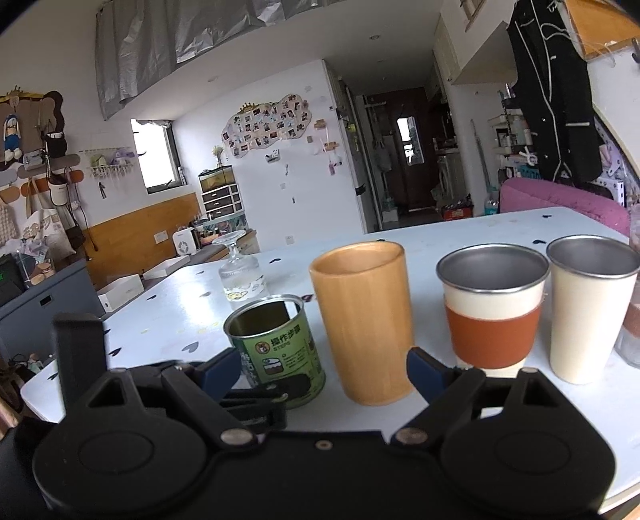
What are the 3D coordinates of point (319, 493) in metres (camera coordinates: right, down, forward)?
(-0.001, 0.039, 0.044)

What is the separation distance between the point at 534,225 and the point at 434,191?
12.593 feet

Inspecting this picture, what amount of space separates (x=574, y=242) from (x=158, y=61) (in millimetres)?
2392

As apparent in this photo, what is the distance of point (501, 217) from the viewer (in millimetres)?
604

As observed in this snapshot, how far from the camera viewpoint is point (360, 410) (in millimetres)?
221

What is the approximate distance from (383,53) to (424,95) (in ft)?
6.125

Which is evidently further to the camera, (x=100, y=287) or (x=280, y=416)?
(x=100, y=287)

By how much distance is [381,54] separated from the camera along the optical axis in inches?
84.37

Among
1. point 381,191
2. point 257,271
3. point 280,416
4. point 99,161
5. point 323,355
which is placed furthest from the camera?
point 381,191

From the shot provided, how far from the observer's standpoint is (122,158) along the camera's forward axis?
1.883 m

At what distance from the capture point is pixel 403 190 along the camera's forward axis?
4.244 meters

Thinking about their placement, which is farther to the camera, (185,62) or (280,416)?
(185,62)

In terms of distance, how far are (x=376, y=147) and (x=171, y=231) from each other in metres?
2.962

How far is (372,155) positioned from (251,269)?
3.823m

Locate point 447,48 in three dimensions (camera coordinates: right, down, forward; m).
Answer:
(0.883, -1.672, 1.559)

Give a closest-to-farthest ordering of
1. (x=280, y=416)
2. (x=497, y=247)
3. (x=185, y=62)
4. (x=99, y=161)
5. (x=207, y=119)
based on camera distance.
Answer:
(x=280, y=416) → (x=497, y=247) → (x=185, y=62) → (x=99, y=161) → (x=207, y=119)

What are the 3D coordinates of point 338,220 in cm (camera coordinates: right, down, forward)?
(10.6, -51.0, 263.4)

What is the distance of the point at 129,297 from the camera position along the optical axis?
150.8 centimetres

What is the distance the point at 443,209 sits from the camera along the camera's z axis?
8.415 ft

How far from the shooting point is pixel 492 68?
1332 millimetres

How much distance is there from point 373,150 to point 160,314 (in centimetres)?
392.3

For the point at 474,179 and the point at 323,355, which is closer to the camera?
the point at 323,355

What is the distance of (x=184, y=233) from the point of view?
228.9 cm
